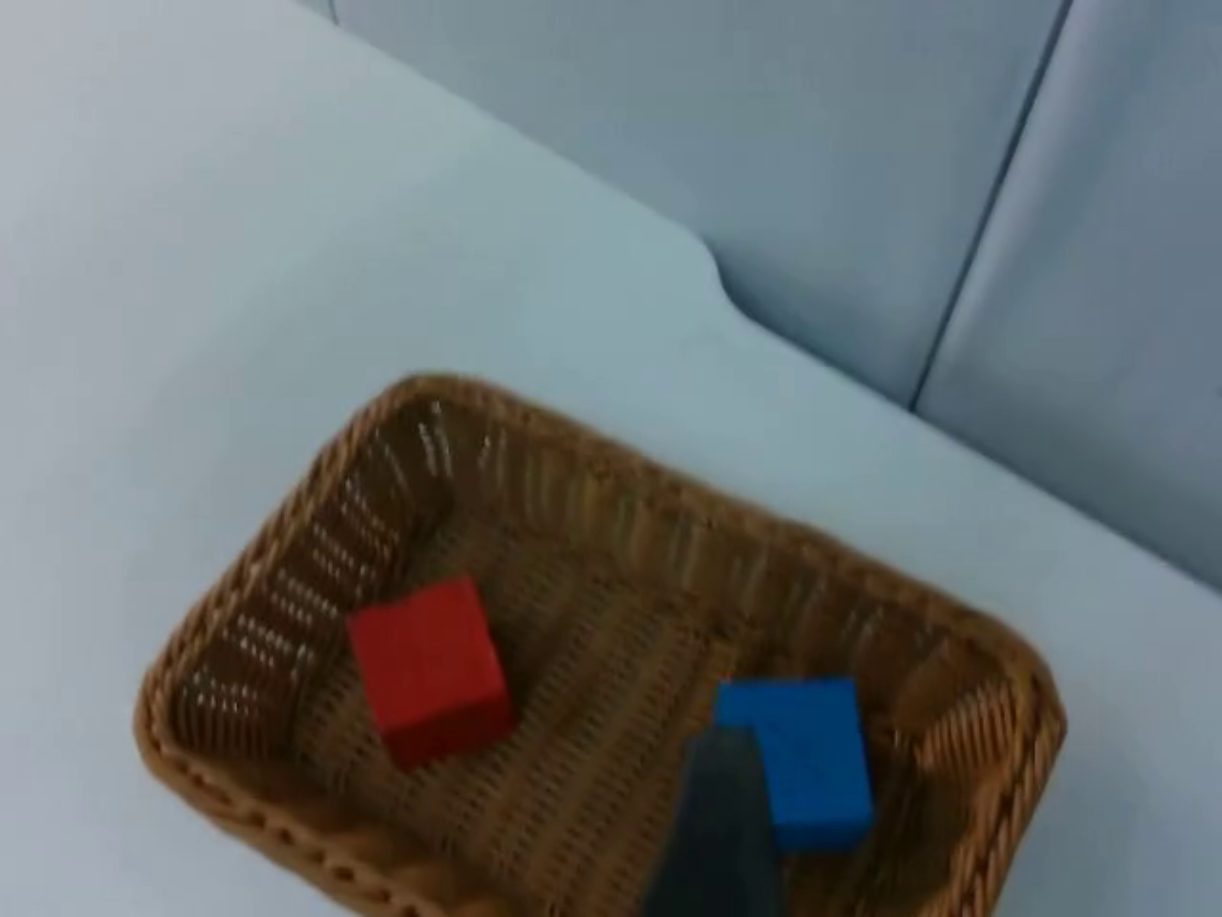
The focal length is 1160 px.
(1) Which is horizontally closer to the right edge of the image, the red block near x=422, y=648 or the blue cube near x=804, y=721?
1) the red block 2) the blue cube
Solution: 2) the blue cube
(2) Looking at the front of a transparency of this image, is the blue cube near x=804, y=721 on the right or left of the red block near x=422, y=648?
1) left 2) right
Solution: 2) right
